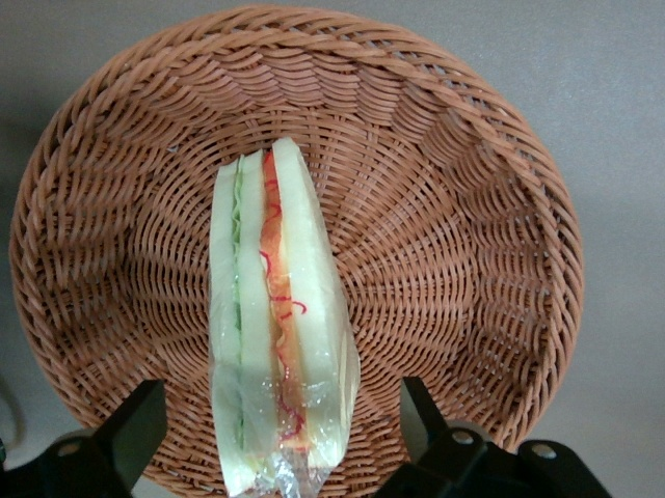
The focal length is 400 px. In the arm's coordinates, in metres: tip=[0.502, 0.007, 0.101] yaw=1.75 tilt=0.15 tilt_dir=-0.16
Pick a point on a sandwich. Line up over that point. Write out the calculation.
Sandwich: pixel (275, 332)
Going straight down, the gripper lands at: (305, 383)
Error right in the picture ≈ -0.011 m
Error up in the picture ≈ 0.023 m
Picture right, in the arm's axes = (cos(yaw), sin(yaw)) = (cos(1.75), sin(1.75)) = (-0.178, 0.984)
Picture up, in the arm's axes = (-sin(yaw), cos(yaw)) = (-0.984, -0.178)
Move = error right · picture right + error up · picture up = -0.011 · (-0.178, 0.984) + 0.023 · (-0.984, -0.178) = (-0.021, -0.015) m
Goal = tip + move = (0.502, 0.007) + (-0.021, -0.015) = (0.481, -0.008) m
Distance to move = √((-0.021)² + (-0.015)²) = 0.026 m
Lined up before the move (within 0.02 m)? 0.026 ≥ 0.02, so no
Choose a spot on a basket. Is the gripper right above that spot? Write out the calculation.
Basket: pixel (458, 259)
Going straight down, the gripper lands at: (305, 383)
Error right in the picture ≈ 0.082 m
Error up in the picture ≈ 0.024 m
Picture right, in the arm's axes = (cos(yaw), sin(yaw)) = (cos(1.75), sin(1.75)) = (-0.178, 0.984)
Picture up, in the arm's axes = (-sin(yaw), cos(yaw)) = (-0.984, -0.178)
Move = error right · picture right + error up · picture up = 0.082 · (-0.178, 0.984) + 0.024 · (-0.984, -0.178) = (-0.038, 0.076) m
Goal = tip + move = (0.502, 0.007) + (-0.038, 0.076) = (0.464, 0.083) m
Distance to move = √((-0.038)² + 0.076²) = 0.085 m
Lined up (within 0.02 m)? 0.085 ≥ 0.02, so no
